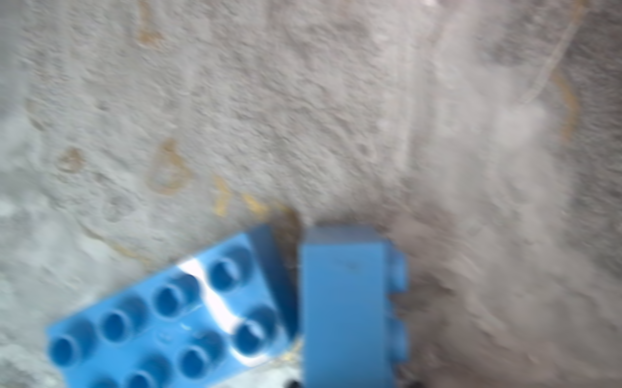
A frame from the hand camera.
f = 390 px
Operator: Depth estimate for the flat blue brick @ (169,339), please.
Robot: Looks like 112 mm.
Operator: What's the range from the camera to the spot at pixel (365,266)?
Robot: About 87 mm from the camera.
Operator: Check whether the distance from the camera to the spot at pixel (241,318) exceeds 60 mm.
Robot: yep
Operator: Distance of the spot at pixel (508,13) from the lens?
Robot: It's roughly 106 mm from the lens.
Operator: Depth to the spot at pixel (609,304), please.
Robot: 104 mm from the camera.
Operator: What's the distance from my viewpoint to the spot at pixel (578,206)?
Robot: 105 mm.
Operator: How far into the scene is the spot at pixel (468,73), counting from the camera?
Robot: Roughly 110 mm from the viewpoint.
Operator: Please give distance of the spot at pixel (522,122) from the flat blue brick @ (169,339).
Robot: That's roughly 114 mm.
